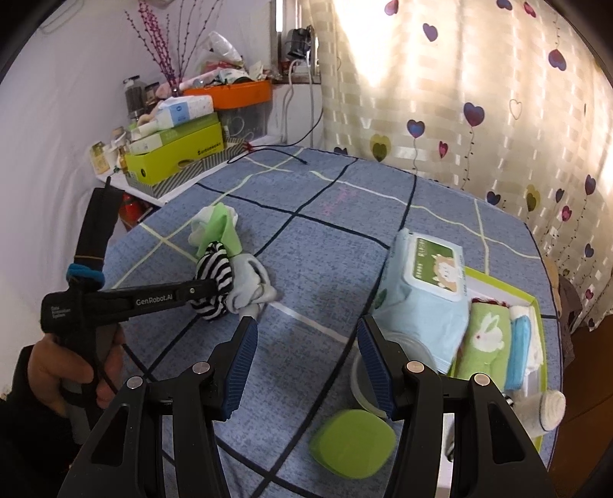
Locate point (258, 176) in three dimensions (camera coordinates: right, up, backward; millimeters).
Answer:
(-94, 162, -434)

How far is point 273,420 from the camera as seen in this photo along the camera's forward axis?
156 mm

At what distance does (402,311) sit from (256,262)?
0.14 m

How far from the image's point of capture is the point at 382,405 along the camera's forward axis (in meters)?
0.07

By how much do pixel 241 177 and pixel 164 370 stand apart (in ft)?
1.22

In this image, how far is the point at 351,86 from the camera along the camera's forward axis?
1.410 feet

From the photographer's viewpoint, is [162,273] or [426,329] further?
[162,273]

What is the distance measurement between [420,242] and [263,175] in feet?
1.09

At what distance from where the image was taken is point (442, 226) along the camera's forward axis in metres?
0.34

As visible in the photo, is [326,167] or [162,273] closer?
[162,273]

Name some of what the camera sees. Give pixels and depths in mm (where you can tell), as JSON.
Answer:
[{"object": "green tray", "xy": [533, 303]}, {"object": "cable", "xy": [287, 154]}, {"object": "rolled white sock", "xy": [548, 412]}, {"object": "green case", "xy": [353, 444], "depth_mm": 103}, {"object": "clear round tub", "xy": [360, 391]}, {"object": "rabbit towel", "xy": [487, 341], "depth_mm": 149}]

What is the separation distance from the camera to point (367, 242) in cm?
29.9

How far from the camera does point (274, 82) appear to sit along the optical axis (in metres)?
0.55

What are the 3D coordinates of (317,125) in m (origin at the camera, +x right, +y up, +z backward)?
(0.029, 0.365, -0.565)

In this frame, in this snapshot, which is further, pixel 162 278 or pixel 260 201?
pixel 260 201

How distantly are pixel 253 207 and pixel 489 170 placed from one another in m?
0.54

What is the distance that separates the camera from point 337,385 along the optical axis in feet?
0.58

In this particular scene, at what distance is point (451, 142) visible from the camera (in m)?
0.42
